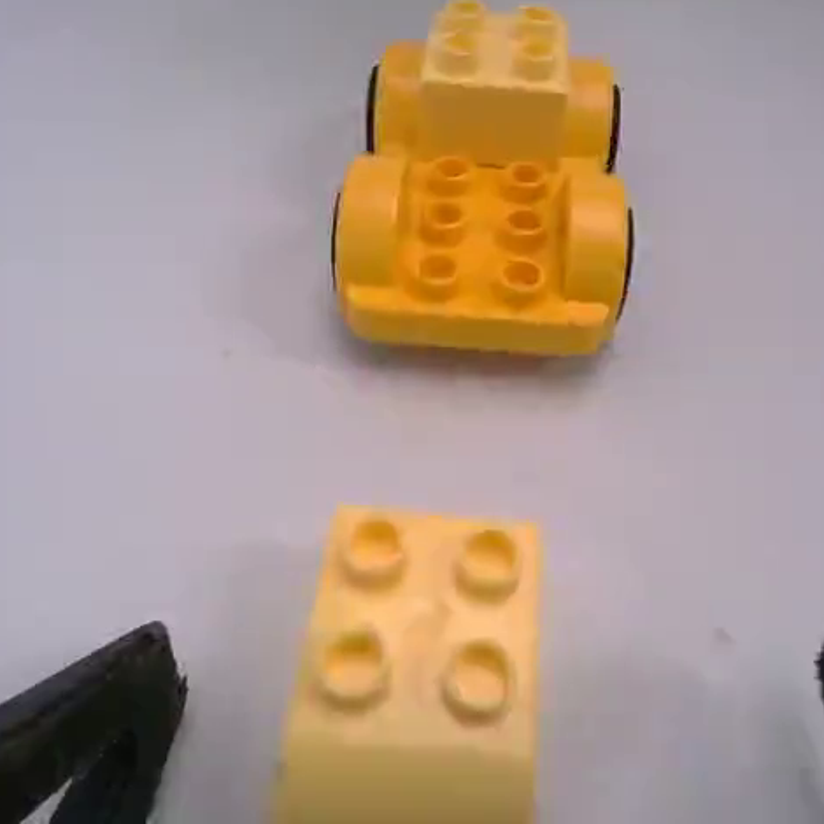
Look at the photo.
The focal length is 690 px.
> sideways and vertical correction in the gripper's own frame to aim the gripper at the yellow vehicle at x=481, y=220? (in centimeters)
left: 0.4 cm, then up: 4.6 cm
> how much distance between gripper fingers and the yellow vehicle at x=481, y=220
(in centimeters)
8.6 cm
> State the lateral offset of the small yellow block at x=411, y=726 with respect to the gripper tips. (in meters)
left: 0.011 m
